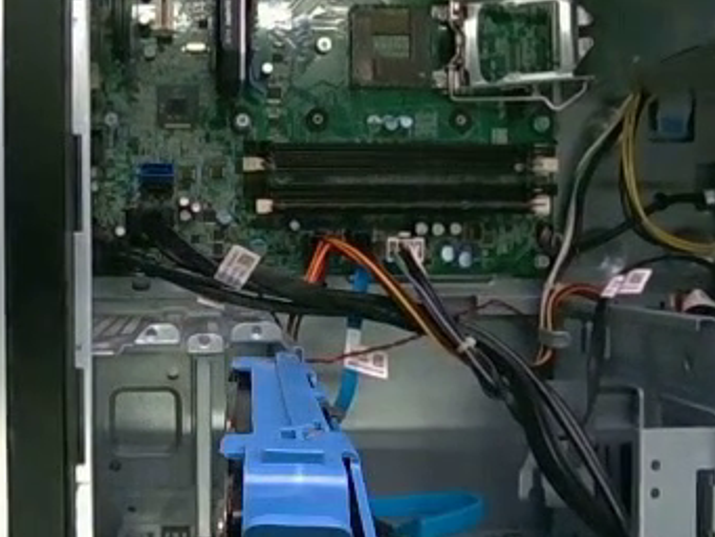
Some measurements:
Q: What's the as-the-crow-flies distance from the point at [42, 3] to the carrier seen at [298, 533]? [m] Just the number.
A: 0.199
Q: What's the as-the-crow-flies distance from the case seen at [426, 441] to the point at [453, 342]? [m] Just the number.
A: 0.096
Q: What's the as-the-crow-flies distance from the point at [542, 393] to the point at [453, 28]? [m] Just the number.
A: 0.189
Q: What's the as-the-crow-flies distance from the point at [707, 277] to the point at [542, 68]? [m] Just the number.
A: 0.138
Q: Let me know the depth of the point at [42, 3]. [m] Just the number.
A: 0.251
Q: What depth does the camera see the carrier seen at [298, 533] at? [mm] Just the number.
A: 123
